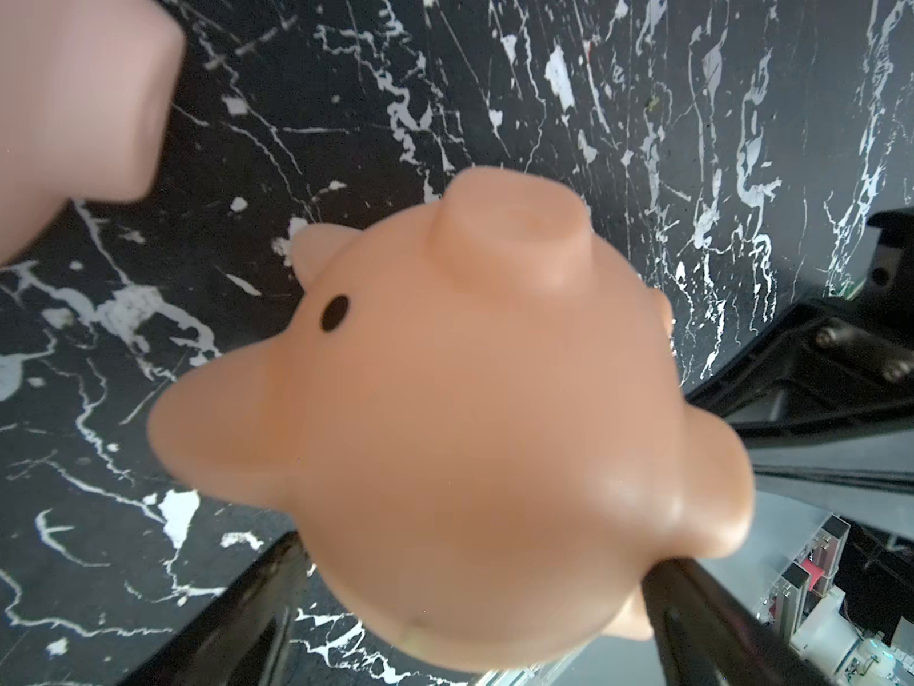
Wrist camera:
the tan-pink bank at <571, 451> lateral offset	right by 1.6cm
